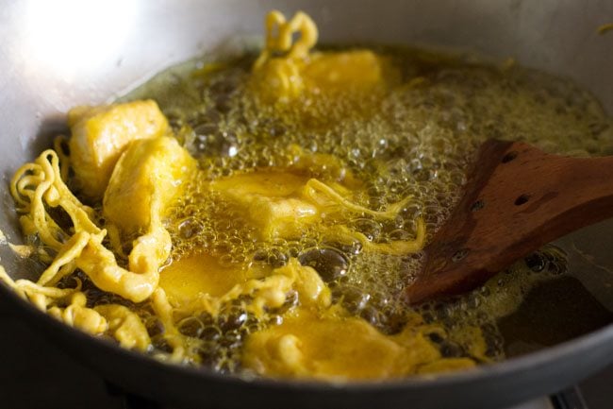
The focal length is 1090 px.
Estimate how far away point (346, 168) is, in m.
0.431
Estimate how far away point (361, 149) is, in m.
0.440
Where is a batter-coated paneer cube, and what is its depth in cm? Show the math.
Position in the image: (271, 201)
Edge pixels: (215, 180), (315, 221)
Size in the image = √((315 − 215)² + (221 − 180)²) = 108 px
True size ≈ 4.0 cm
Distance = focal length × true size / size in the image = 1090 × 4.0 / 108 = 40.4 cm
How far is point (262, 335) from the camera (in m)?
0.362
